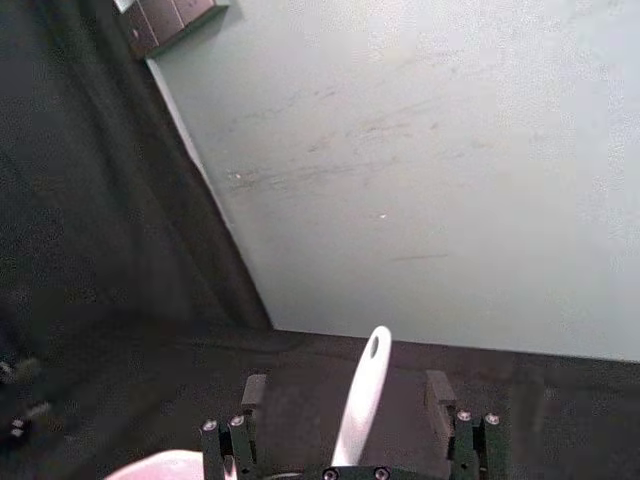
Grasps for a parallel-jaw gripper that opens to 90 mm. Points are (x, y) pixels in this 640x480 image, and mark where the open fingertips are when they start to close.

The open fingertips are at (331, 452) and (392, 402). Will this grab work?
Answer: No

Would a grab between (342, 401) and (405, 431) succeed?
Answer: Yes

